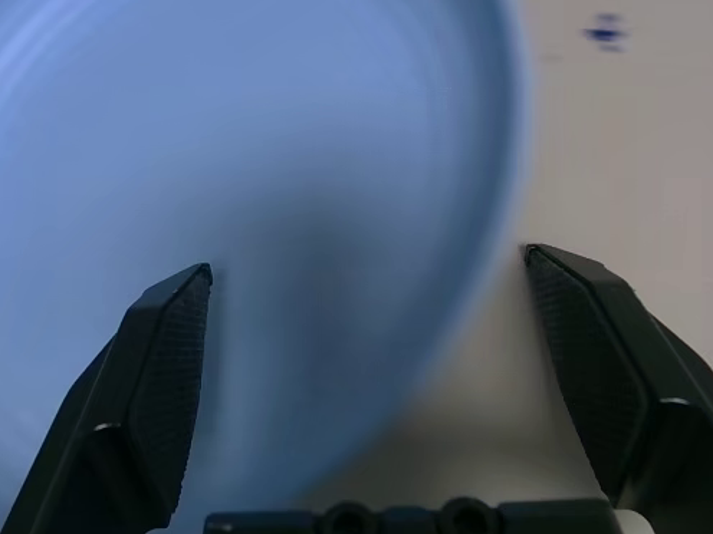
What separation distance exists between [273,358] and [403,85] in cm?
7.7

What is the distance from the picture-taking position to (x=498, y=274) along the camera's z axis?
0.415 feet

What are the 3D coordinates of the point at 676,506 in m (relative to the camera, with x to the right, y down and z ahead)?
(0.044, 0.033, 0.082)

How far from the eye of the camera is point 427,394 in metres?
0.122

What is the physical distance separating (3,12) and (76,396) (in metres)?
0.178

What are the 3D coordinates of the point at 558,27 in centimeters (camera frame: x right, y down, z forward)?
(5.0, -6.0, 14.1)

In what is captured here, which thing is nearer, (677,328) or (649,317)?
(649,317)

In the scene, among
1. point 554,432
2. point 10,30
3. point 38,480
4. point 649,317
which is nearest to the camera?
point 38,480

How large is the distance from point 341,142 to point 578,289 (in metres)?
0.072

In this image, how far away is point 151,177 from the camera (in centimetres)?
16.0

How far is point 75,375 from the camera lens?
144mm

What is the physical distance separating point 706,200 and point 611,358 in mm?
53

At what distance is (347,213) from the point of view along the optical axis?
0.458 ft

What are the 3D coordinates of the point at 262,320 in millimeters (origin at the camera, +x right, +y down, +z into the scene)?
(-23, 13, 136)

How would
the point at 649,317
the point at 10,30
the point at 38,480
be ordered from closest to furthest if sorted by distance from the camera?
1. the point at 38,480
2. the point at 649,317
3. the point at 10,30

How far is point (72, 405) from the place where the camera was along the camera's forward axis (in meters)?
0.081

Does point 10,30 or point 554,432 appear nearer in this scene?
point 554,432

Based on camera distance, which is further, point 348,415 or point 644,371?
point 348,415

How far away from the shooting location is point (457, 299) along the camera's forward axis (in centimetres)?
12.6

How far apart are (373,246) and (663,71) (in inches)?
3.06

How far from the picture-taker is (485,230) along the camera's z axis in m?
0.130

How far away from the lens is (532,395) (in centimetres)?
11.6

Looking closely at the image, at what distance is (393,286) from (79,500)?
77 mm
